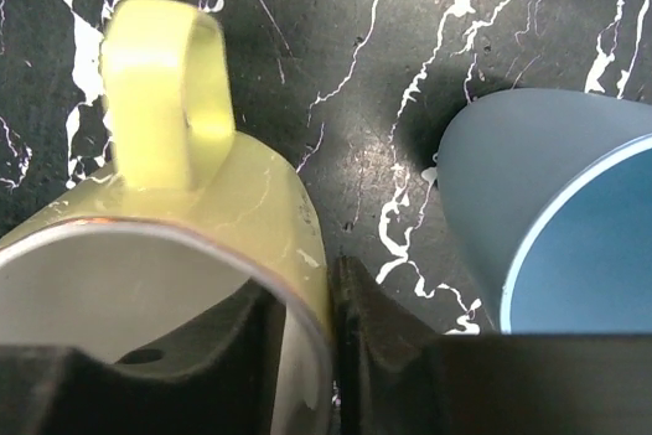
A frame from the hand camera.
**If tape were laid horizontally from the left edge of the picture, which would it reach only using more tape, the pale yellow mug at 196,211 or the blue cup at 588,202?**
the blue cup

**If someone who confuses left with right were asked to point at the object on the left here, which would they point at, the blue cup at 588,202 or the pale yellow mug at 196,211?**
the blue cup

